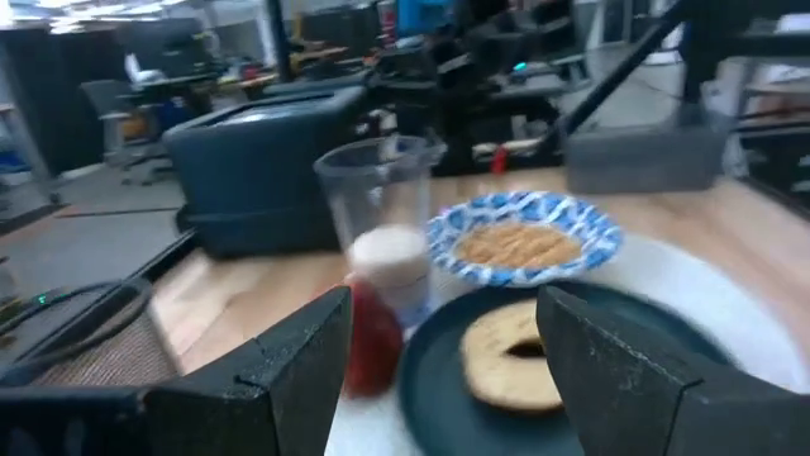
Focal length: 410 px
[INFO] planar fingertip move to the red apple located at x=375, y=350: 3.3 cm left; 11.5 cm down
[INFO] left-right and up-down from the gripper axis to the dark green plate located at x=457, y=426: 1.8 cm right; 13.3 cm down
[INFO] side shift to align with the blue-and-white bowl located at x=561, y=210: 15.6 cm right
[INFO] the red apple located at x=375, y=350 distance along gripper axis: 13.7 cm
[INFO] end effector approach distance the dark green plate located at x=457, y=426: 9.0 cm
[INFO] forward reach from fingertips to the blue-and-white bowl located at x=561, y=210: 33.3 cm
